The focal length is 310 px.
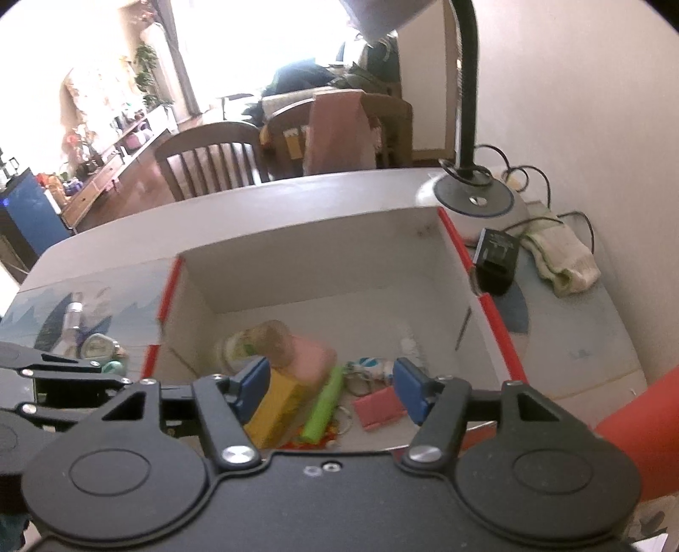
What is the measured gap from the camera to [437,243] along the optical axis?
0.302 metres

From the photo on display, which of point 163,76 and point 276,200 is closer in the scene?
point 276,200

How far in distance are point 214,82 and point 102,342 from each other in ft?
13.449

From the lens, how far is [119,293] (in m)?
0.441

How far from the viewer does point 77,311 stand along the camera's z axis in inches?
15.50

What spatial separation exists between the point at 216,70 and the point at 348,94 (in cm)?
351.5

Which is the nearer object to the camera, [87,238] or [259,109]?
[87,238]

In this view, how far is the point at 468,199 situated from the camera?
0.400 m

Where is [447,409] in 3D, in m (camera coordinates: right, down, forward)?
(0.030, 0.030, 0.074)

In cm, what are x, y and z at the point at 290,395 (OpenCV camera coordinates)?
(-3.2, 8.3, 24.6)

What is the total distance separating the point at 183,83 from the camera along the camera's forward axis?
10.001 feet

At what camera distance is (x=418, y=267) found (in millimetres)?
337

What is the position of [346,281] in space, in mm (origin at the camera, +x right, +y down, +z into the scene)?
(18, -11, 347)

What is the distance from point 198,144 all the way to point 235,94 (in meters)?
2.174

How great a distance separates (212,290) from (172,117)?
13.033ft

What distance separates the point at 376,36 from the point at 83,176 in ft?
9.867

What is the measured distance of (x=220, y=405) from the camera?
7.7 cm

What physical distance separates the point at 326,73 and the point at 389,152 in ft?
4.245

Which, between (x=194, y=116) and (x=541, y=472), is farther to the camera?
(x=194, y=116)

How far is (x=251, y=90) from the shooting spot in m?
2.497

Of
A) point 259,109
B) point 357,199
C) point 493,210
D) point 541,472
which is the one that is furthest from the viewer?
point 259,109

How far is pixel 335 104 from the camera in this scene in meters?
0.796

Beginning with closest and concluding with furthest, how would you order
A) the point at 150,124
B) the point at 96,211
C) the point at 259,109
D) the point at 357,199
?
the point at 357,199, the point at 259,109, the point at 96,211, the point at 150,124
